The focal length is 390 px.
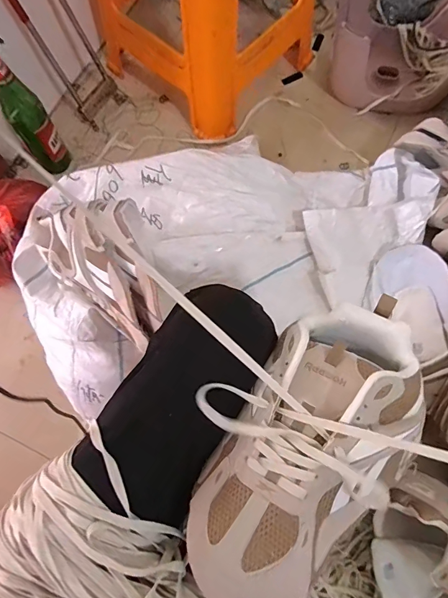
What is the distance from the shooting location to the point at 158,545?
13.38 inches

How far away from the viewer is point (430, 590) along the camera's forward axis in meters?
0.567

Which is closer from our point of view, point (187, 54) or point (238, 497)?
point (238, 497)

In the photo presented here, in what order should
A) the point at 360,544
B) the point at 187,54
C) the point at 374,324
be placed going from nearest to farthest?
the point at 374,324 < the point at 360,544 < the point at 187,54

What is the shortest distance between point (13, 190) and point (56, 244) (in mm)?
283

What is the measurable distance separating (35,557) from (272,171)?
2.343ft

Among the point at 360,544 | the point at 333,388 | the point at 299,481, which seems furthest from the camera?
the point at 360,544

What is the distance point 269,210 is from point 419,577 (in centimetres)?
65.1

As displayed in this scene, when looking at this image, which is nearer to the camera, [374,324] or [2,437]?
[374,324]

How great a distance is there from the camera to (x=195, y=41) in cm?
71.6

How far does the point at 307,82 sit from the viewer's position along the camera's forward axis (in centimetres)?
95.1

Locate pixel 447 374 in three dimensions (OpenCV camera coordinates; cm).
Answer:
(34.5, 11.8, 59.5)

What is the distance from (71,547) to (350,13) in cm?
107.3

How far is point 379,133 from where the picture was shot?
0.907 meters

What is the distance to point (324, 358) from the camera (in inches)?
13.54

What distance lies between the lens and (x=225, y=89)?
2.601ft

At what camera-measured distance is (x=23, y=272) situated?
64.9cm

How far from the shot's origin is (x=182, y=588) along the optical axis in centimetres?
31.1

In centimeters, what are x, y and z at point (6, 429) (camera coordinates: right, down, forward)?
(-42.4, 25.7, 76.6)

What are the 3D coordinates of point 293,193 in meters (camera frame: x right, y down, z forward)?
(0.138, -0.205, 0.785)

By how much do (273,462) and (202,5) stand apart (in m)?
0.710

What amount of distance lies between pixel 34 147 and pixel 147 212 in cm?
28.4

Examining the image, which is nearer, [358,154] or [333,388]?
[333,388]
